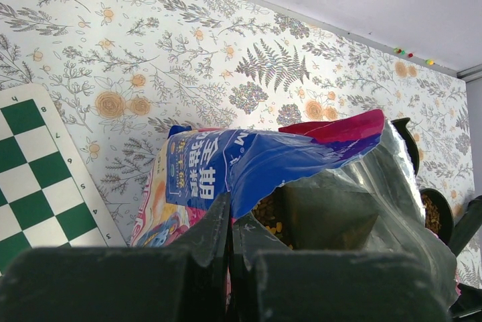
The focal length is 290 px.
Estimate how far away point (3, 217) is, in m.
0.339
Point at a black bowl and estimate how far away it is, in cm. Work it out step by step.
Location: (432, 194)
Endpoints: (430, 188), (450, 237)
Span in pixels = √((450 − 430)² + (237 − 188)²) = 53 px
Real span ≈ 10.9 cm
Distance from the camera = focal length × real span ÷ span in pixels = 290 × 10.9 ÷ 53 = 59.6 cm
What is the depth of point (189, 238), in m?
0.087
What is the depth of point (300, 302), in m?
0.030
